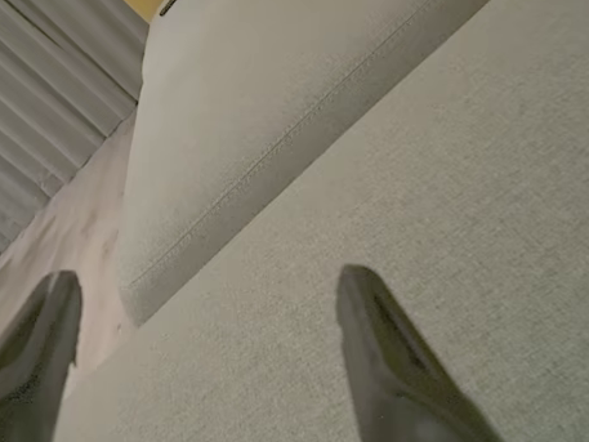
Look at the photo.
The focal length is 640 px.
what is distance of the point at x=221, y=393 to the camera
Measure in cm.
The point at x=221, y=393 sits about 32.1 centimetres away.
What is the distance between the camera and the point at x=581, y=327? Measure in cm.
I'd say 21.5 centimetres.
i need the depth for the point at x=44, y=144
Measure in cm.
The camera is 382.3 centimetres from the point at x=44, y=144.
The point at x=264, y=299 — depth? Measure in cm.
About 35.6 centimetres from the camera.
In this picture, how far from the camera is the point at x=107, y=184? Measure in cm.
294.5 centimetres.
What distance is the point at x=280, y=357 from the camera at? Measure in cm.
Maybe 30.7 centimetres.
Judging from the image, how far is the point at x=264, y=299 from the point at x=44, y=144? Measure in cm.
383.2 centimetres
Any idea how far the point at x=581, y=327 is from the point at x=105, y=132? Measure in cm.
Straight line: 391.1 centimetres.
